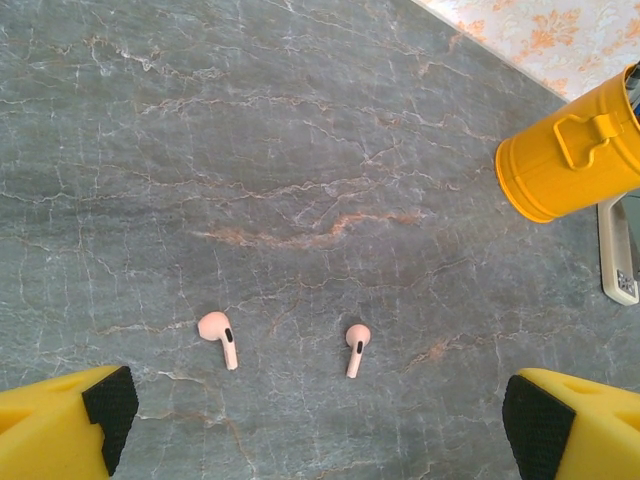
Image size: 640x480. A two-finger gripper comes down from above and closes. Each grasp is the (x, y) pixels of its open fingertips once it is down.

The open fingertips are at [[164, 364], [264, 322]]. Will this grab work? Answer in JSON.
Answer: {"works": true}

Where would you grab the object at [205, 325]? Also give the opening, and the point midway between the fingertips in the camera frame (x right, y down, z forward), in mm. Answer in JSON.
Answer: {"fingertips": [[159, 351], [264, 325]], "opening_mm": 59, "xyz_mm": [-55, 53, 215]}

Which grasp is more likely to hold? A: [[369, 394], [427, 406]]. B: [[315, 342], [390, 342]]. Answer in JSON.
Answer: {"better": "B", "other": "misses"}

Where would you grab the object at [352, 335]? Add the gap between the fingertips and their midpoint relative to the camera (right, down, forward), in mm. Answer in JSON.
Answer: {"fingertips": [[321, 338], [383, 352]], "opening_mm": 46, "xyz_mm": [24, 67, 250]}

